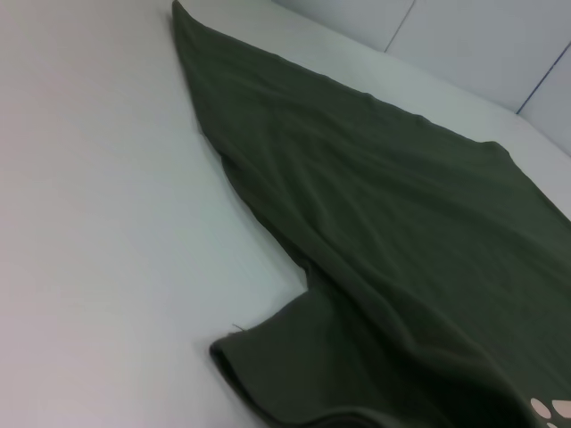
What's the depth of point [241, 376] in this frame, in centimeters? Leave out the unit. 22.7
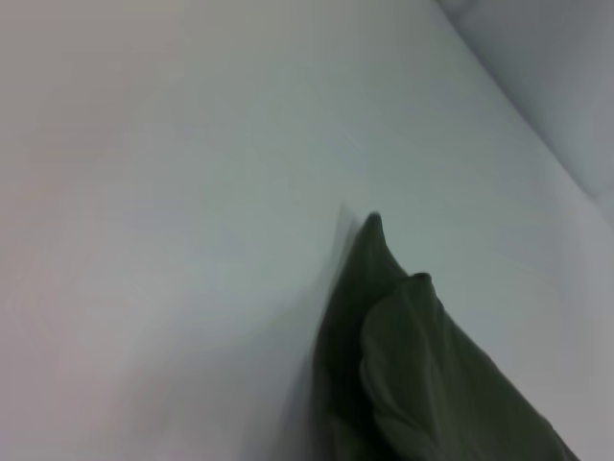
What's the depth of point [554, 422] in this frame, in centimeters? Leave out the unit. 43.3
